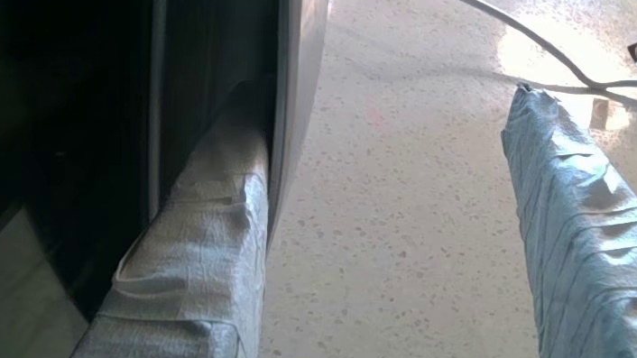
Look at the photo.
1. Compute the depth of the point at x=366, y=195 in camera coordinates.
About 36.3 cm from the camera.
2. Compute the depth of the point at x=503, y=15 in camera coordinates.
About 48.7 cm from the camera.
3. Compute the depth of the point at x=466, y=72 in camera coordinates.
About 47.0 cm from the camera.
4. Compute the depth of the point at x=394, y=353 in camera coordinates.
About 29.0 cm from the camera.
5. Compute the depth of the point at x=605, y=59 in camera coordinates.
About 52.6 cm from the camera.
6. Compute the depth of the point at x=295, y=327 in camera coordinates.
About 29.0 cm from the camera.
